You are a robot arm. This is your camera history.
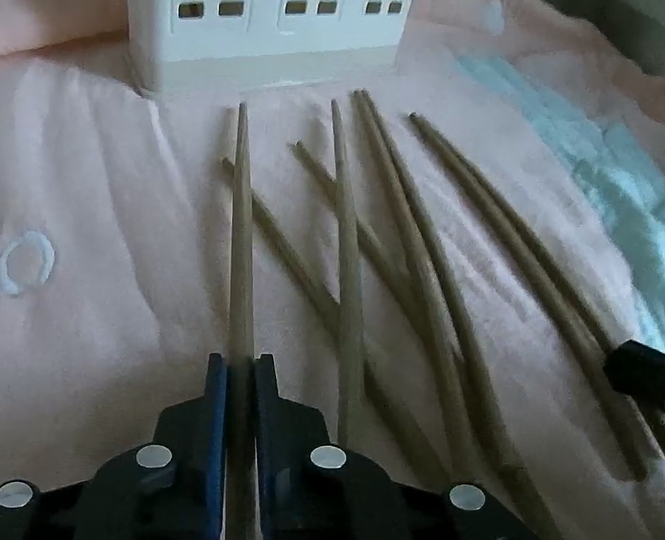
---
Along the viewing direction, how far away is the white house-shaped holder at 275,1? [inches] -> roughly 8.6 inches
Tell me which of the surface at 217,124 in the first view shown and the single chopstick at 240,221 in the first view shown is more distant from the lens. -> the surface at 217,124 in the first view shown
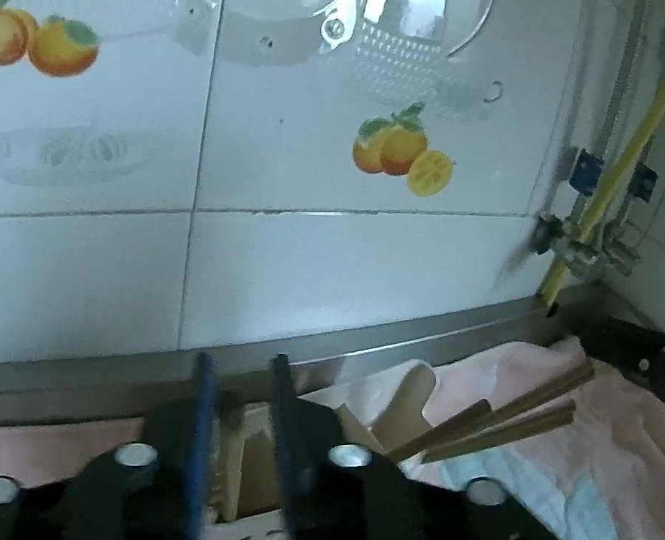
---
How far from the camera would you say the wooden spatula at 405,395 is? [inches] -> roughly 12.9 inches
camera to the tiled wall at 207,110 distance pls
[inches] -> roughly 8.9 inches
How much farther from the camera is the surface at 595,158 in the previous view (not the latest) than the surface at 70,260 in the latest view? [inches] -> 3.5 inches
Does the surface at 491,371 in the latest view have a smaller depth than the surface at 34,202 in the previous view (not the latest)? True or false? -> false
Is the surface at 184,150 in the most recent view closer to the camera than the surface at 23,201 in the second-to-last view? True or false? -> false
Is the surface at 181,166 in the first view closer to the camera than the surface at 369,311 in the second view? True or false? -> true
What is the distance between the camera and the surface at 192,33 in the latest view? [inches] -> roughly 7.8 inches
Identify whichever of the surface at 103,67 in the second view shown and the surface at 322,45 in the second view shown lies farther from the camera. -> the surface at 322,45 in the second view shown
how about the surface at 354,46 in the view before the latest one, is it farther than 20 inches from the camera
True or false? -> false
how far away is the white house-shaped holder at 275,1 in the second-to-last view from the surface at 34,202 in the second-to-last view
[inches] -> roughly 6.6 inches
